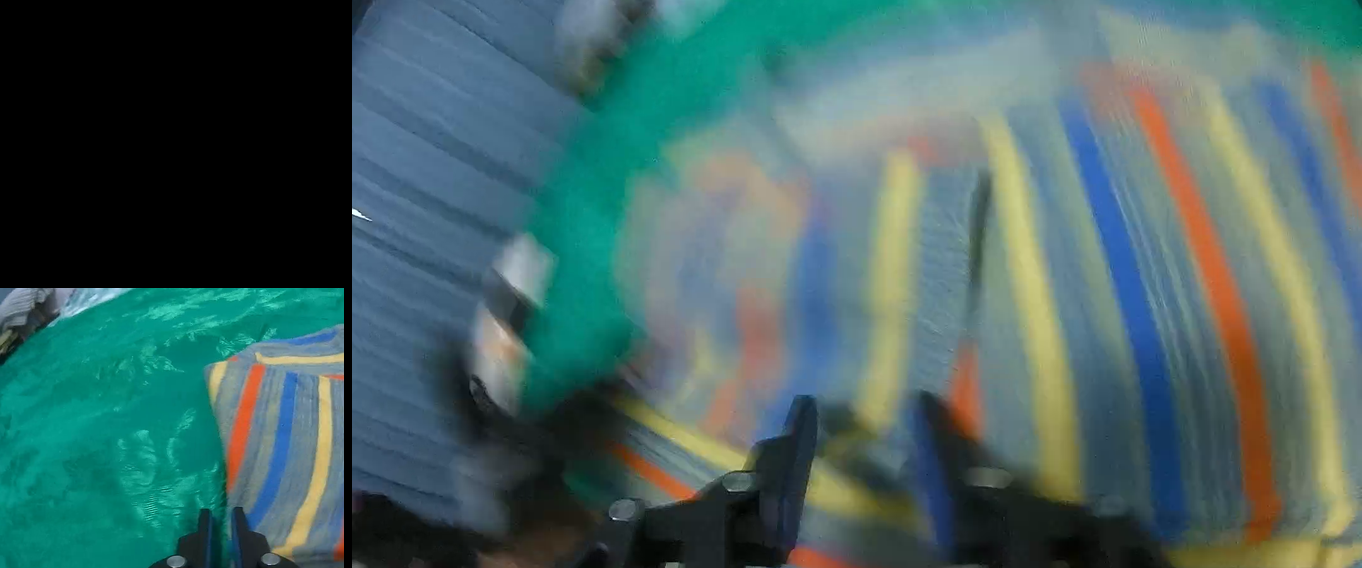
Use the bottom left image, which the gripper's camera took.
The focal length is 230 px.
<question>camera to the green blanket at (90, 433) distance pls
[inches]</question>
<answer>Roughly 7.9 inches.</answer>
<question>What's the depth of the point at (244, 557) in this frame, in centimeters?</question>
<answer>The camera is 7.1 centimeters from the point at (244, 557).</answer>
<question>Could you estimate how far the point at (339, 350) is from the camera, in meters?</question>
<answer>The point at (339, 350) sits about 0.165 meters away.</answer>
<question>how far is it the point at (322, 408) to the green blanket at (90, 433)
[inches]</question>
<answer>Around 7.4 inches.</answer>
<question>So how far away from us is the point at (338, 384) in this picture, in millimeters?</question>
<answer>Roughly 137 millimeters from the viewpoint.</answer>
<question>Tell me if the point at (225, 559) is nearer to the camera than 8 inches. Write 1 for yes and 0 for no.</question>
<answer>1</answer>
